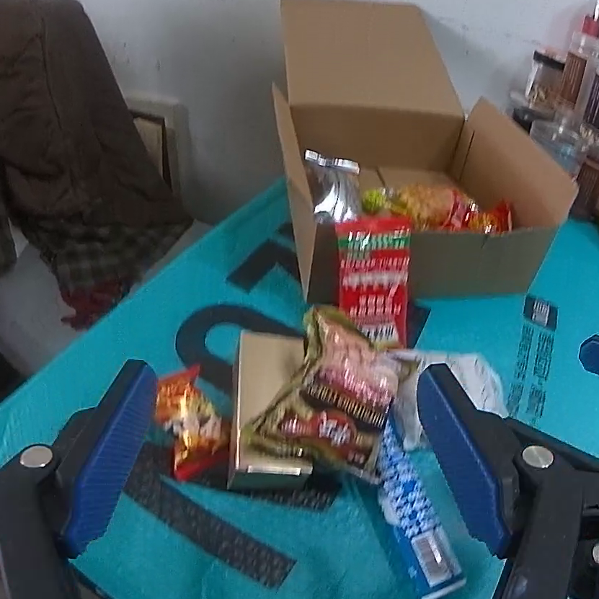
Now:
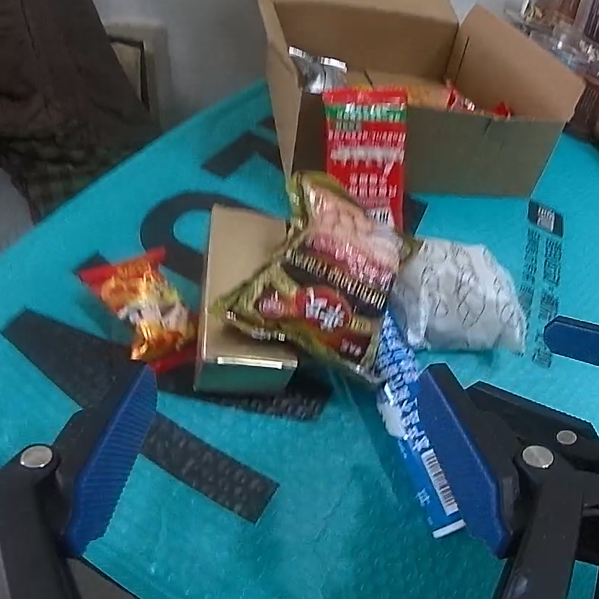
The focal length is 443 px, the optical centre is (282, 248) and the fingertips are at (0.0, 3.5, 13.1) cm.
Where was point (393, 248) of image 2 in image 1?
[392, 373]
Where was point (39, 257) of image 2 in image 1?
[88, 364]
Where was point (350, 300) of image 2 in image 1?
[355, 421]
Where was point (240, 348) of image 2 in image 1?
[266, 458]
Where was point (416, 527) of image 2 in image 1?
[406, 594]
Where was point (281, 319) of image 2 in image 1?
[299, 437]
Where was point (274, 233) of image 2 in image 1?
[294, 358]
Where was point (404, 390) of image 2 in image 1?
[399, 488]
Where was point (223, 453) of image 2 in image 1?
[250, 537]
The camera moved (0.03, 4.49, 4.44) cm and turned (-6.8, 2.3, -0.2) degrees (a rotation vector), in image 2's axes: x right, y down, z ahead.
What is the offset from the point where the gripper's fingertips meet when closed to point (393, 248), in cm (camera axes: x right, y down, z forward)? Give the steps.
Match in image 1: (392, 373)
Lens distortion: too large to triangulate
Depth ≈ 21.6 cm
Right of the camera = (x - centre x) * depth / focal length = (393 - 282) * 21.6 / 443 = 5.4 cm
Down from the camera = (y - centre y) * depth / focal length = (248 - 248) * 21.6 / 443 = 0.0 cm
Offset = (right, down, depth) - fingertips = (5.4, 0.0, 21.6) - (0.0, 3.5, 13.1) = (5.4, -3.5, 8.5) cm
Is that point where the fingertips would close? no
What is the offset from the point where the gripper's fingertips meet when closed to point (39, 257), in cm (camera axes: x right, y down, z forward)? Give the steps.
Match in image 1: (88, 364)
Lens distortion: too large to triangulate
Depth ≈ 25.5 cm
Right of the camera ≈ -15.7 cm
Down from the camera ≈ 0.6 cm
Offset = (right, down, depth) - fingertips = (-15.7, 0.6, 25.5) - (0.0, 3.5, 13.1) = (-15.7, -2.9, 12.4) cm
Is that point where the fingertips would close? no
